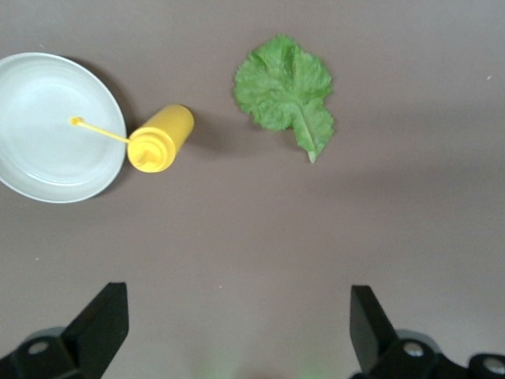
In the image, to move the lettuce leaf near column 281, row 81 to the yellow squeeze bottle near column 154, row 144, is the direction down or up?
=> down
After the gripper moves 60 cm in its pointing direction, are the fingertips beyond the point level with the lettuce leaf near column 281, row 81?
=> yes
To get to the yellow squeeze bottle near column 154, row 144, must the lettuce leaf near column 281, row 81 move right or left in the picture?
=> left
